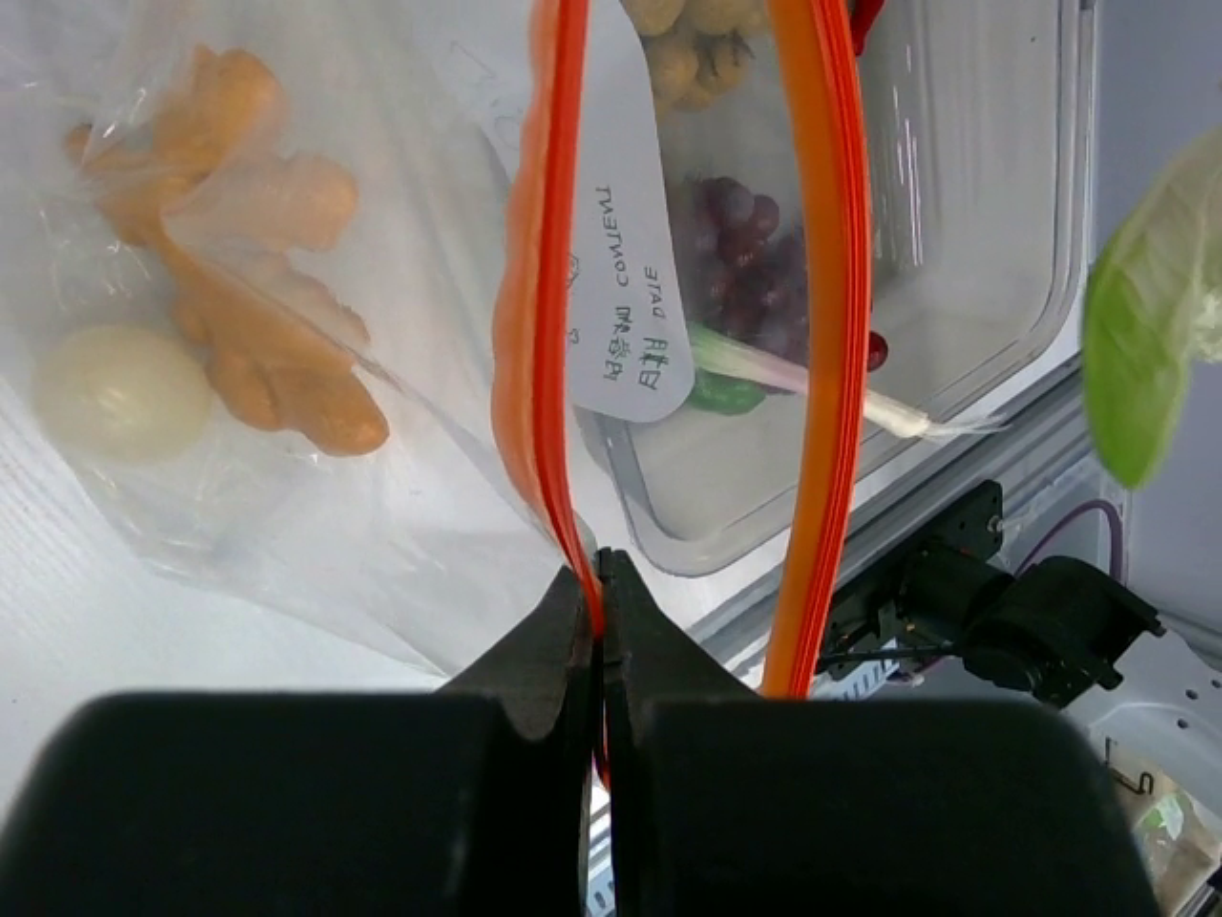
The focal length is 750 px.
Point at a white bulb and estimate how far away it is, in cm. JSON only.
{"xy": [121, 390], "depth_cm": 25.9}
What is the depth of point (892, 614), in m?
0.56
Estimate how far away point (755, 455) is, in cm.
37.7
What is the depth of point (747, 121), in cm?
34.1
